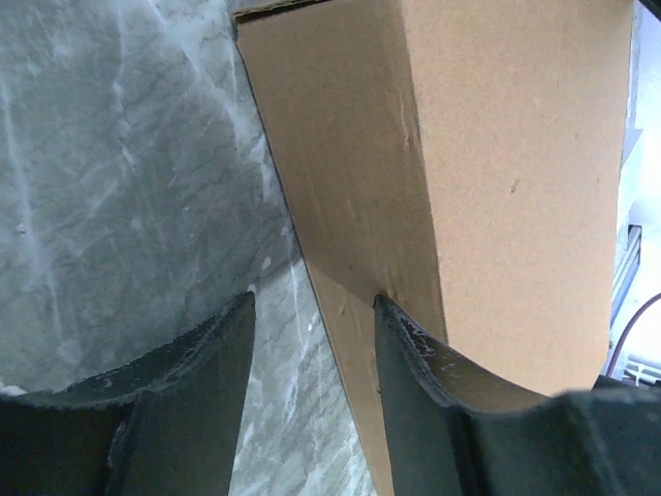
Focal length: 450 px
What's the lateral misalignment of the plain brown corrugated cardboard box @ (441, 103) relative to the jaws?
Estimate: 3.4 cm right.
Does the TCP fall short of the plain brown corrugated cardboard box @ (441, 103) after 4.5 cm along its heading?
no
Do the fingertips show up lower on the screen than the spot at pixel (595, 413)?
No.
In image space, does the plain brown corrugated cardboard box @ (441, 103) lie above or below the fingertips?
In the image, the plain brown corrugated cardboard box @ (441, 103) is above the fingertips.
